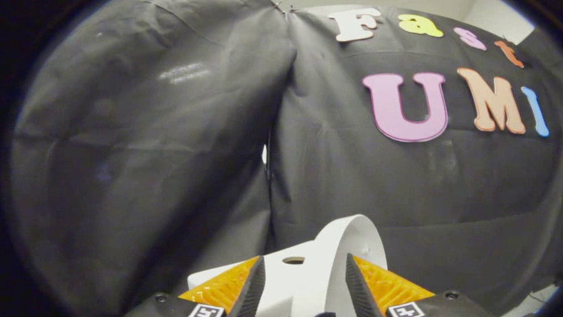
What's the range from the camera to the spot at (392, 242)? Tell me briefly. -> Along the camera's viewing axis, the spot at (392, 242) is 49.7 centimeters out.
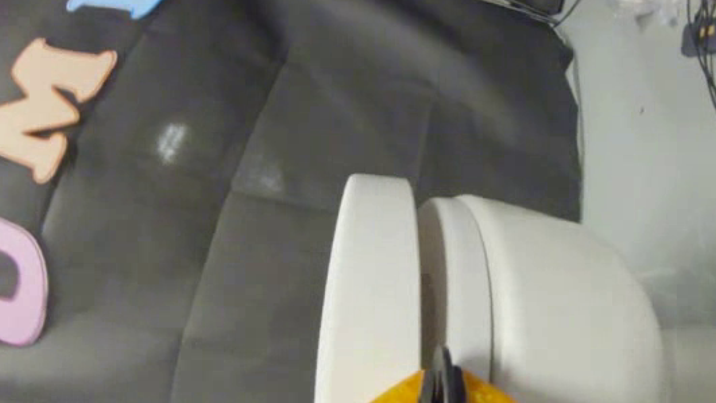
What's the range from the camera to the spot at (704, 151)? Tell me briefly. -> Along the camera's viewing axis, the spot at (704, 151) is 45.3 centimeters out.
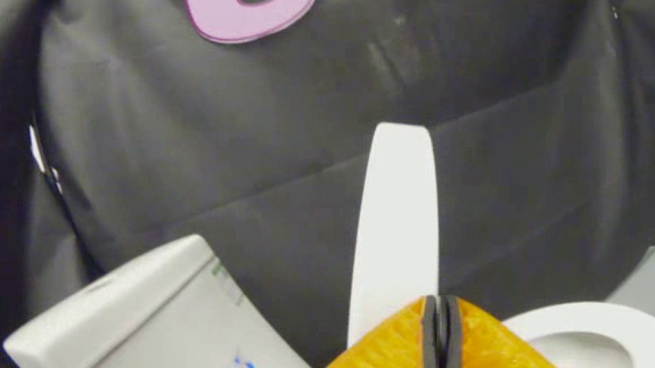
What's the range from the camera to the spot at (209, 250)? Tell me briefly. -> Along the camera's viewing axis, the spot at (209, 250) is 47.5 centimeters out.
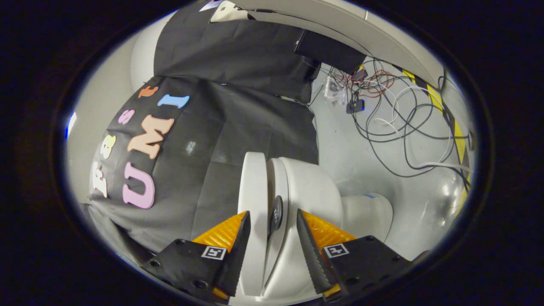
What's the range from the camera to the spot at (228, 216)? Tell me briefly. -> Along the camera's viewing axis, the spot at (228, 216) is 64.6 centimeters out.
